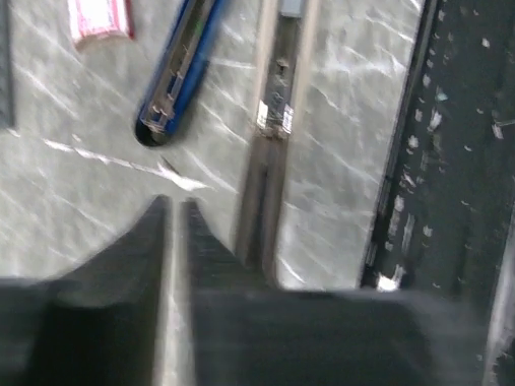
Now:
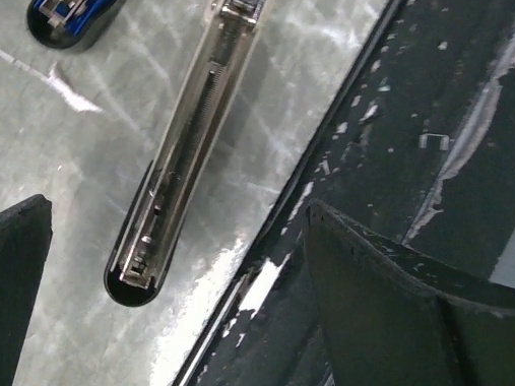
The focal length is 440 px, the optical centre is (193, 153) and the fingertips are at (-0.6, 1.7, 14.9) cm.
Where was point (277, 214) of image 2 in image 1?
[376, 235]
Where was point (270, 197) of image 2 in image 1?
[367, 220]
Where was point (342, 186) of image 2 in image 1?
[432, 193]
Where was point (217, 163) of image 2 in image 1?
[309, 201]
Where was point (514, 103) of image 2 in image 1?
out of view
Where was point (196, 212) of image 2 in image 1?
[303, 247]
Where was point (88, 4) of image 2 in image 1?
[174, 106]
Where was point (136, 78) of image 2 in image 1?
[225, 151]
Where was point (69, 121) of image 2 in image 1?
[183, 199]
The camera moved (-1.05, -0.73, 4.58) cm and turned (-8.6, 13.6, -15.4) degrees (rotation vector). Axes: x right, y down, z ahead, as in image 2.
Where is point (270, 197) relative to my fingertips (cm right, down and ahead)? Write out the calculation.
Same point in image 1: (367, 220)
Lens distortion: small
Corrected for the turn = (367, 220) rotated by (8.6, -13.6, 15.4) degrees = (240, 179)
Disparity in x = 240 − 270 = -30 px
Pixels from centre = 240 − 193 = 47 px
Depth = (focal length × move right − pixels from centre × move ahead) / disparity = (440 × (-1.05) − 47 × 4.58) / (-30) = (-462 − 215.26) / (-30) = -677.26 / (-30) = 22.6 cm
Right of the camera = (x − centre x) × depth / focal length = (270 − 193) × 22.6 / 440 = 4.0 cm
Down from the camera = (y − centre y) × depth / focal length = (197 − 153) × 22.6 / 440 = 2.3 cm
Offset = (right, down, depth) − fingertips = (4.0, 2.3, 22.6) − (-0.6, 1.7, 14.9) = (4.6, 0.6, 7.7) cm
Between the fingers? no
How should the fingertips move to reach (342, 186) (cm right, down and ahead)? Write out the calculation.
Same point in image 1: (432, 193)
Lens distortion: small
Corrected for the turn = (432, 193) rotated by (8.6, -13.6, 15.4) degrees = (301, 170)
Disparity in x = 301 − 342 = -41 px
Pixels from centre = 301 − 193 = 108 px
Depth = (focal length × move right − pixels from centre × move ahead) / disparity = (440 × (-1.05) − 108 × 4.58) / (-41) = (-462 − 494.64) / (-41) = -956.64 / (-41) = 23.3 cm
Right of the camera = (x − centre x) × depth / focal length = (342 − 193) × 23.3 / 440 = 7.9 cm
Down from the camera = (y − centre y) × depth / focal length = (186 − 153) × 23.3 / 440 = 1.7 cm
Offset = (right, down, depth) − fingertips = (7.9, 1.7, 23.3) − (-0.6, 1.7, 14.9) = (8.5, 0.0, 8.4) cm
Between the fingers? no
